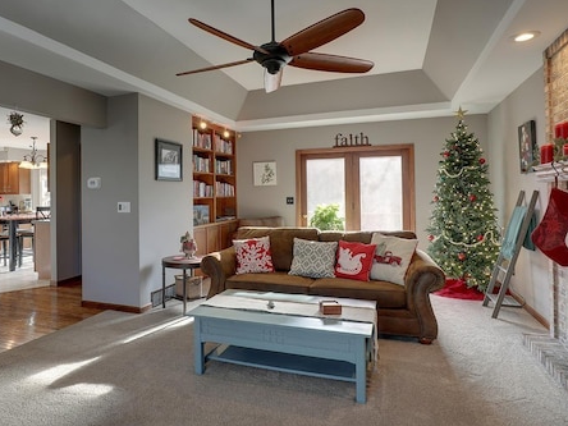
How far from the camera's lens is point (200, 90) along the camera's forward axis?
4.95 meters

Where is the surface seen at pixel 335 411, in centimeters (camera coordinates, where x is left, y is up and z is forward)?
(-29, -116, 245)

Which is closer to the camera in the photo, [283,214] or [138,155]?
[138,155]

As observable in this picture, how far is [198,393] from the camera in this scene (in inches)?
101

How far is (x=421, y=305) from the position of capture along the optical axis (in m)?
3.57

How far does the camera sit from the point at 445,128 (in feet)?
20.2

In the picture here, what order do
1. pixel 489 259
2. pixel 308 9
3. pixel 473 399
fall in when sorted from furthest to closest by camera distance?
pixel 489 259 > pixel 308 9 > pixel 473 399

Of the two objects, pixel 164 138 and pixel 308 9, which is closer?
pixel 308 9

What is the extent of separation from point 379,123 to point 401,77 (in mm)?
1036

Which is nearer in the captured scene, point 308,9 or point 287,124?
point 308,9

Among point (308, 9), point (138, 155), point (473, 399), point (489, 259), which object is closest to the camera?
point (473, 399)

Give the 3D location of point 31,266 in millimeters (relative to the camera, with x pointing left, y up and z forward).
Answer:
(4645, -990, 6760)

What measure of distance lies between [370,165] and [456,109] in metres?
1.47

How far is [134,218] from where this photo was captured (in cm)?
422

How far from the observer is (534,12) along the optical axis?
2.80 meters

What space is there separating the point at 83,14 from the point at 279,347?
2902mm

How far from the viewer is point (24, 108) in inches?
131

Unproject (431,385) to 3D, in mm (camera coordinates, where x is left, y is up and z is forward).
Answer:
(-963, -1141, 2834)

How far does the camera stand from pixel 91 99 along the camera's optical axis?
4.06 m

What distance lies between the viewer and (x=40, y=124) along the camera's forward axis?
20.5 ft

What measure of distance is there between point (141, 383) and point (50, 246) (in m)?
3.95

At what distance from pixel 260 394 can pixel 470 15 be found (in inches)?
129

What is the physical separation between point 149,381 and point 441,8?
3.75 metres
